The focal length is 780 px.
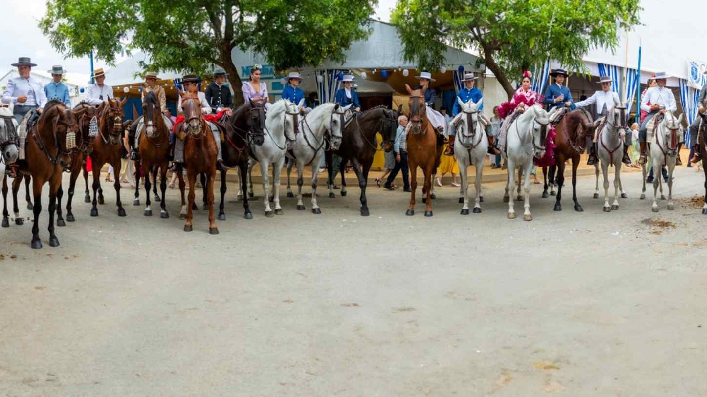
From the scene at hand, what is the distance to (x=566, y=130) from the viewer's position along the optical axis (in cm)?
1208

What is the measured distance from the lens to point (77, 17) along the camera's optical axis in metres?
11.5

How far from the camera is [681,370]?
4.97 meters

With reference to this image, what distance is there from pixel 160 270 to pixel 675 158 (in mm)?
7885

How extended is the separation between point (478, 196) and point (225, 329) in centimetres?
687

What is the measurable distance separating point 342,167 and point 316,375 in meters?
8.94

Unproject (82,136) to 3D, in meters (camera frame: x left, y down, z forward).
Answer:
(3.28, -0.74, 9.36)

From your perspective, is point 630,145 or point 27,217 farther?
point 630,145

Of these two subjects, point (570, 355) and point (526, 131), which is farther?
point (526, 131)

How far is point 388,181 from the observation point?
15363 mm

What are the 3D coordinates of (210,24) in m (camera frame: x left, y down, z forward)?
(2.62, -3.19, 14.18)

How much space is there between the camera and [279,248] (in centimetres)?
907

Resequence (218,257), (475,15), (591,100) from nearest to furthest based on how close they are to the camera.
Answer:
(218,257)
(591,100)
(475,15)

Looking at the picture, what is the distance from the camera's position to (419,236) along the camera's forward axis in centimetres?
991

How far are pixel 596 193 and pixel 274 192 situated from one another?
5.39m

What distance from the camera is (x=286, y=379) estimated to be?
4.87 m

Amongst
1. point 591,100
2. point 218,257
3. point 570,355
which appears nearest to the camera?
point 570,355

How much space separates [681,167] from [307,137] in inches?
430

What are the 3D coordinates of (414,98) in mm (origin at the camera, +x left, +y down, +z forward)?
(-891, -1455, 11392)

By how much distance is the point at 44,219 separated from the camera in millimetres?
10587

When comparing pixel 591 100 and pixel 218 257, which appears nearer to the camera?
pixel 218 257

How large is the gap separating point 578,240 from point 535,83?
9228mm

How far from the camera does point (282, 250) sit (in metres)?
8.98
